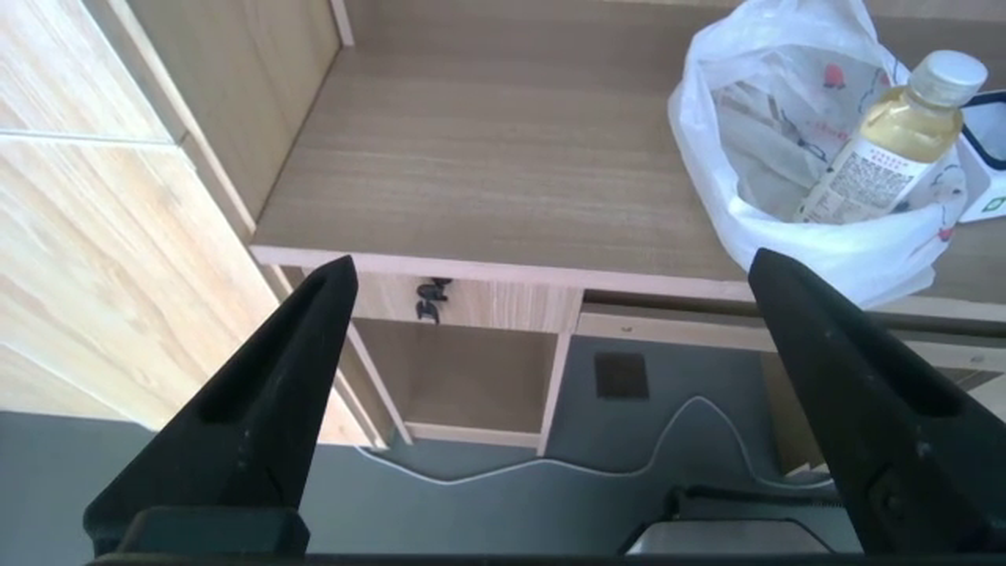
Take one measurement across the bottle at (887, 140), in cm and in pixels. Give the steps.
Real size ≈ 5.4 cm
Opposite edges: (865, 120), (923, 174)
Apparent size = √((923 − 865)² + (174 − 120)²) = 79 px
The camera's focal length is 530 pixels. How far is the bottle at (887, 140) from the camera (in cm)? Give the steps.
Distance from the camera = focal length × real size ÷ apparent size = 530 × 5.4 ÷ 79 = 36.2 cm
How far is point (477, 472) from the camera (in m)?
0.999
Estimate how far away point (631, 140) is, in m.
0.533
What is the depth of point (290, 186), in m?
0.493
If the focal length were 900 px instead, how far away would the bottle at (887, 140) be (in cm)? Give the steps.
Distance from the camera = focal length × real size ÷ apparent size = 900 × 5.4 ÷ 79 = 61.5 cm
